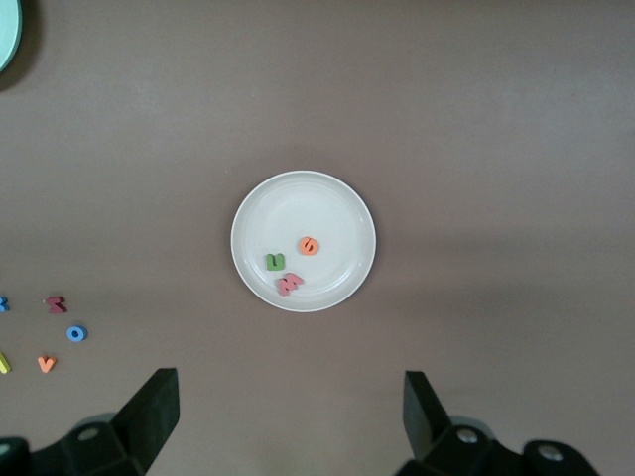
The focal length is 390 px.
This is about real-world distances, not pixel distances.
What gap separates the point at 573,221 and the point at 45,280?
775mm

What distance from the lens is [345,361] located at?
590 millimetres

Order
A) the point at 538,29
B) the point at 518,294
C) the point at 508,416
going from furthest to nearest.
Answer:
the point at 508,416, the point at 518,294, the point at 538,29

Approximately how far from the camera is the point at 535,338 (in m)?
0.579

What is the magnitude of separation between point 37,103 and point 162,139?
0.567ft

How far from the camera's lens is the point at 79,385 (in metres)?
0.602

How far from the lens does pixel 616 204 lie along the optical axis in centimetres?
53.6

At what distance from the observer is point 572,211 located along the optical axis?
21.19 inches

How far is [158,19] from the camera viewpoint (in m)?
0.490

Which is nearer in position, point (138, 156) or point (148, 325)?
point (138, 156)

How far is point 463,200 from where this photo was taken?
537 millimetres

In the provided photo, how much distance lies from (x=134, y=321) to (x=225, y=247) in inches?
7.33

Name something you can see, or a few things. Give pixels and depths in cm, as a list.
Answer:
- beige plate (328, 203): 53.1 cm

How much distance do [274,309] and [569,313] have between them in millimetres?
441

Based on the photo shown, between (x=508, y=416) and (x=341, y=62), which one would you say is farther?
(x=508, y=416)

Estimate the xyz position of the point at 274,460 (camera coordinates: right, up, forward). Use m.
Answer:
(-0.076, -0.366, 0.630)

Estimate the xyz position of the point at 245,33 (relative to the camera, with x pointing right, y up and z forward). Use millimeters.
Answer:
(-96, 267, 493)

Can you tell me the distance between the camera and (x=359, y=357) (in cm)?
58.8
